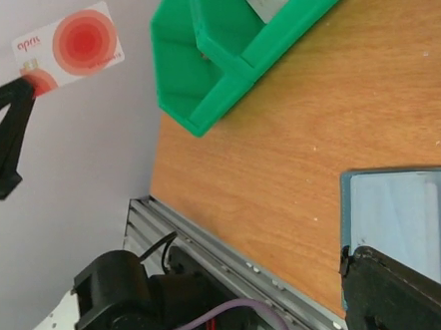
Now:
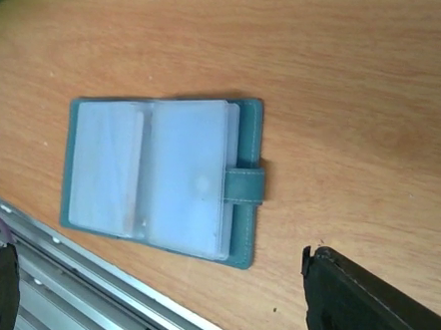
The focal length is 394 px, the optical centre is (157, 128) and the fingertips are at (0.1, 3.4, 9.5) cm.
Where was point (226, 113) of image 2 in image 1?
out of view
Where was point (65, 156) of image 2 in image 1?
[340, 232]
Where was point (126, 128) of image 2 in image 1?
[414, 201]
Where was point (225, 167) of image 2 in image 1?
out of view
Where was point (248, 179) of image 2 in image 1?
out of view
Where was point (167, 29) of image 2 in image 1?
out of view
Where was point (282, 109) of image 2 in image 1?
out of view
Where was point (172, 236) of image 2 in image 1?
out of view
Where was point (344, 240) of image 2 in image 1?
out of view
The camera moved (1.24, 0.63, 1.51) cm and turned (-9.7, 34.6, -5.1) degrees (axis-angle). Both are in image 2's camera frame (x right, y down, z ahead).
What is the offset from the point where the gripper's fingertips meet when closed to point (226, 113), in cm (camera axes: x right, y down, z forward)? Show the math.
In image 1: out of view, so can't triangulate
Depth by eye ≈ 23.4 cm
Right of the camera = (x − centre x) × depth / focal length = (226 − 157) × 23.4 / 394 = 4.1 cm
Down from the camera = (y − centre y) × depth / focal length = (113 − 128) × 23.4 / 394 = -0.9 cm
From the fingertips = (right, down, depth) − fingertips = (4.1, -0.9, 23.4) − (0.1, 3.4, 9.5) = (4.0, -4.3, 13.9) cm
Between the fingers? no
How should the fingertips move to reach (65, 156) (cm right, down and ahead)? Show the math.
In image 1: (340, 232)
Lens distortion: small, but the parallax is too slight for a reliable depth
Depth by eye ≈ 31.8 cm
Right of the camera = (x − centre x) × depth / focal length = (65 − 157) × 31.8 / 394 = -7.4 cm
Down from the camera = (y − centre y) × depth / focal length = (156 − 128) × 31.8 / 394 = 2.3 cm
From the fingertips = (right, down, depth) − fingertips = (-7.4, 2.3, 31.8) − (0.1, 3.4, 9.5) = (-7.5, -1.1, 22.3) cm
Between the fingers? no
